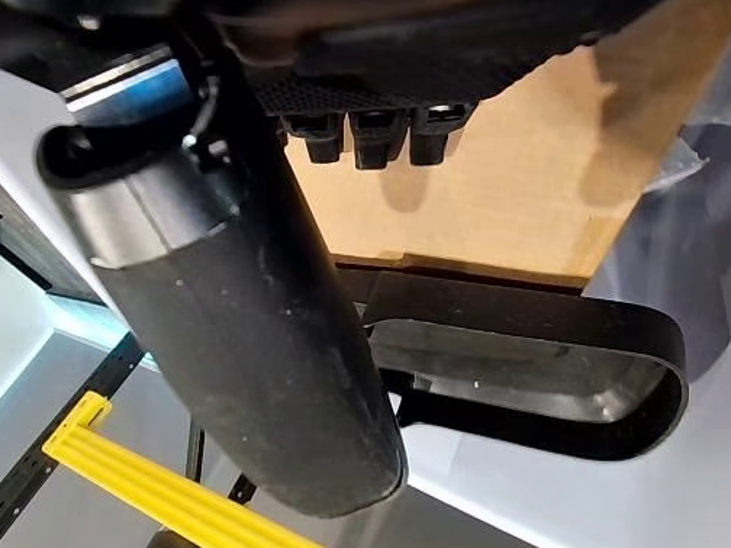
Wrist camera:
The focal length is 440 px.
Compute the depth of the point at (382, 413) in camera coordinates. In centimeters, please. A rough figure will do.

8 centimeters

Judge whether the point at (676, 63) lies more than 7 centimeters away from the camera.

Yes

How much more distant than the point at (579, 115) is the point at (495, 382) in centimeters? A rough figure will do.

15 centimeters

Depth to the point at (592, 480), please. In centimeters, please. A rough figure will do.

32 centimeters

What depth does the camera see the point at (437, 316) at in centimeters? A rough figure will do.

24 centimeters

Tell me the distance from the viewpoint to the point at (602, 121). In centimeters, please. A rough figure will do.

17 centimeters

